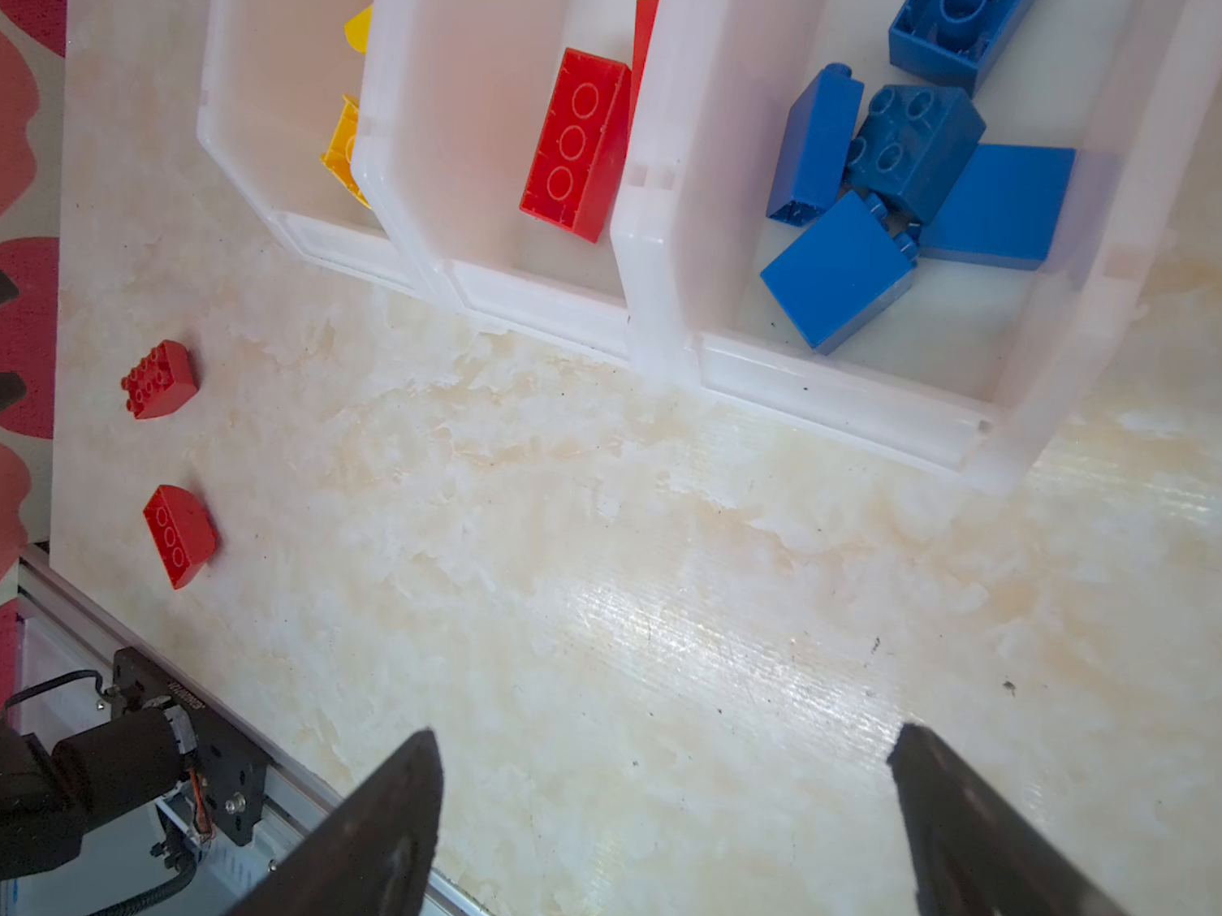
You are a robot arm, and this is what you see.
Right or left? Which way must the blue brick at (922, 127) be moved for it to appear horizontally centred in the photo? Left
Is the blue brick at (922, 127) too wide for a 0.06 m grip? No
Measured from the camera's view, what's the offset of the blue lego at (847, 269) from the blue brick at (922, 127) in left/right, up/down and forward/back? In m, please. Left 0.021 m; down 0.039 m; forward 0.009 m
